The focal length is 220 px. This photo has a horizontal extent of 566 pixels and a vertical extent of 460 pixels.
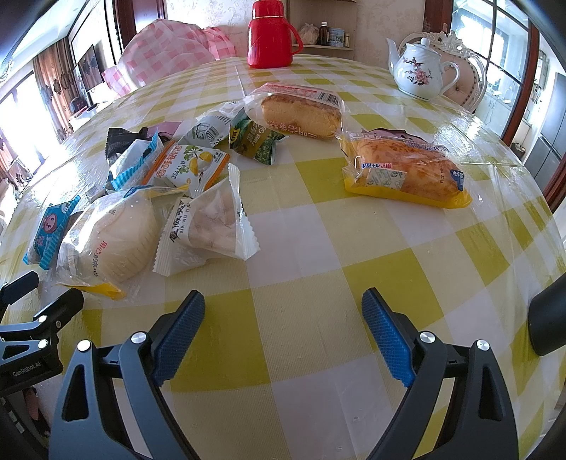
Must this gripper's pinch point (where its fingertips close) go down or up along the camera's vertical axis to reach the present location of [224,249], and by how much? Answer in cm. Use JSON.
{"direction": "up", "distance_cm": 2.9}

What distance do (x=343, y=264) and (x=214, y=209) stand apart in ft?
0.280

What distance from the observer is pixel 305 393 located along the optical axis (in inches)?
3.49

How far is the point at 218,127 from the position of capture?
0.670ft

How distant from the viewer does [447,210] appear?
0.529ft

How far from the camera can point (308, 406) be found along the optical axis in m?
0.084

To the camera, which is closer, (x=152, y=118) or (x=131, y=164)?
(x=131, y=164)

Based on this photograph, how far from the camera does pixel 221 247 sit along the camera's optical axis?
0.385 ft

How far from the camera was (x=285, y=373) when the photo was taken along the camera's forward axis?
9.5cm

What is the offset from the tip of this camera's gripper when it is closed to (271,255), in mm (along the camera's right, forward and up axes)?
(-9, 9, 24)

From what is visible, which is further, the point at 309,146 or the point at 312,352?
the point at 309,146

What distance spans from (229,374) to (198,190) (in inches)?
5.04

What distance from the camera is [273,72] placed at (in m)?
0.452

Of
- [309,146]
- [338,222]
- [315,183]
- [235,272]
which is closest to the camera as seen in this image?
[235,272]

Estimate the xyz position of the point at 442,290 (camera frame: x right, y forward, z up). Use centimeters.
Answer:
(10.9, 11.8, -3.8)

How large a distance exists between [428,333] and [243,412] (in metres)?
0.094

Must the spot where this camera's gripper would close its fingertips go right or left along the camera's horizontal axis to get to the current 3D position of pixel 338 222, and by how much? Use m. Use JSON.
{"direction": "right", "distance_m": 0.038}

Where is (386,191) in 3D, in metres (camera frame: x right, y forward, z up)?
(0.082, 0.158, 0.035)

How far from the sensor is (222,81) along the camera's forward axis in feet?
1.352

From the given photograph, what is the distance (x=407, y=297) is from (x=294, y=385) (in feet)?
0.280

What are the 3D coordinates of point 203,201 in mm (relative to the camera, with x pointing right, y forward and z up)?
(-48, 124, 20)

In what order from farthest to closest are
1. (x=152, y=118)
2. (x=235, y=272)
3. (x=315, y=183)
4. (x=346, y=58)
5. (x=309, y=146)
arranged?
1. (x=346, y=58)
2. (x=152, y=118)
3. (x=309, y=146)
4. (x=315, y=183)
5. (x=235, y=272)

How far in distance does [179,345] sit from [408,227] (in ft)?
0.551

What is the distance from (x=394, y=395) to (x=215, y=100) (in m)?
0.444

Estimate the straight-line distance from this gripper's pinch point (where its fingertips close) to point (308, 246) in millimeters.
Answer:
35

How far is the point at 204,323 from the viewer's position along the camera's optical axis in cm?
11.1

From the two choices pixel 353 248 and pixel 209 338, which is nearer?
pixel 209 338
